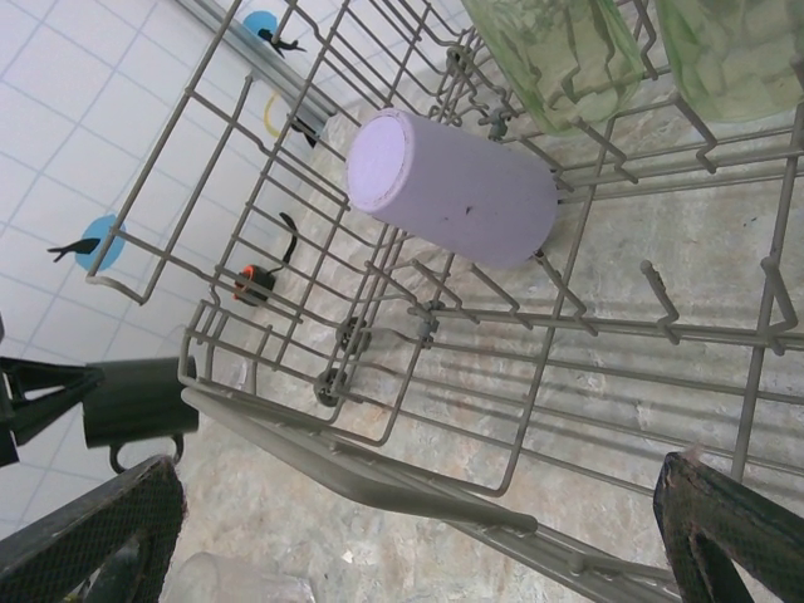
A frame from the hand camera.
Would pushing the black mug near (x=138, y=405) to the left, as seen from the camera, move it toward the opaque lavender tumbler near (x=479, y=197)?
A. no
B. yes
A
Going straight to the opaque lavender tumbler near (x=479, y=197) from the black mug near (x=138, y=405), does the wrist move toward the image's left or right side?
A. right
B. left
A
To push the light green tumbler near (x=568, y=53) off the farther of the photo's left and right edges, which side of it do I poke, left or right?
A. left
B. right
B
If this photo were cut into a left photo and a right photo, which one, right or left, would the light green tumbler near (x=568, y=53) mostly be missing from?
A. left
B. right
A
